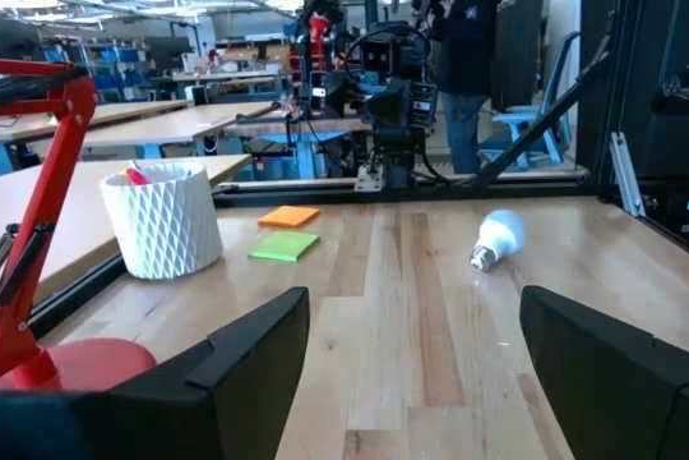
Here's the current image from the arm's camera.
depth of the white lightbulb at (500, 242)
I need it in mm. 490
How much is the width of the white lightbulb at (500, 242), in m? 0.048
